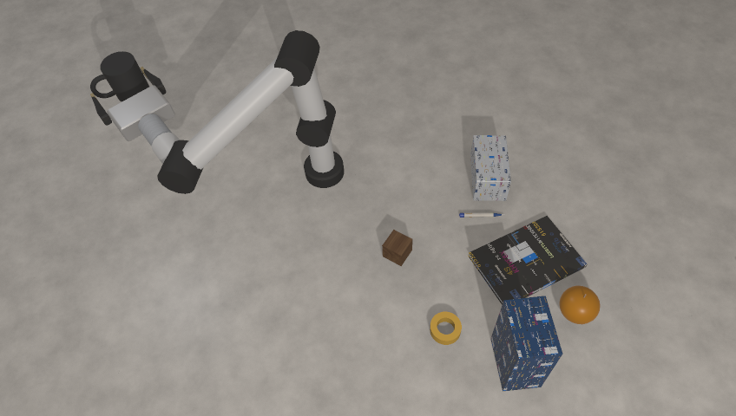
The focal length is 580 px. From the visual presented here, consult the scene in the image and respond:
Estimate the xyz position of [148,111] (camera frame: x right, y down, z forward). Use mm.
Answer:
(-404, -178, 1067)

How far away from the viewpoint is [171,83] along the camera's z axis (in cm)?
145.0

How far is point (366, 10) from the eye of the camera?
157.9cm

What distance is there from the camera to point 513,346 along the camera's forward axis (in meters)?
0.88

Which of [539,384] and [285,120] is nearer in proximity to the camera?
[539,384]

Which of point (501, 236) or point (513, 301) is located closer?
point (513, 301)

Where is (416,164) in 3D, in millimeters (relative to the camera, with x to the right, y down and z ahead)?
(106, -96, 1270)

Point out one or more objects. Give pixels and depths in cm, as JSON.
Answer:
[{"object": "block", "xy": [397, 247], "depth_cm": 110.4}, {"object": "box", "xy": [525, 343], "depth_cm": 86.4}, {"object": "pen", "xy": [479, 215], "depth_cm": 117.7}]

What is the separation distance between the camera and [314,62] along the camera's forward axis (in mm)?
995

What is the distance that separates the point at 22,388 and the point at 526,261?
94.4 cm

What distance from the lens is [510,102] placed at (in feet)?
4.47

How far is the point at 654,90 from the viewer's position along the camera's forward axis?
1.36 metres

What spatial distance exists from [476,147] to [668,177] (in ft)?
1.36

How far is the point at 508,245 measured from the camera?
3.708 ft

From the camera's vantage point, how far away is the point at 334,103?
1386 millimetres

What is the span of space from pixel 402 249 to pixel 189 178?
407 mm

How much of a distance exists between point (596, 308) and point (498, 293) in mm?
170

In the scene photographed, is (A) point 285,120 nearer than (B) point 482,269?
No
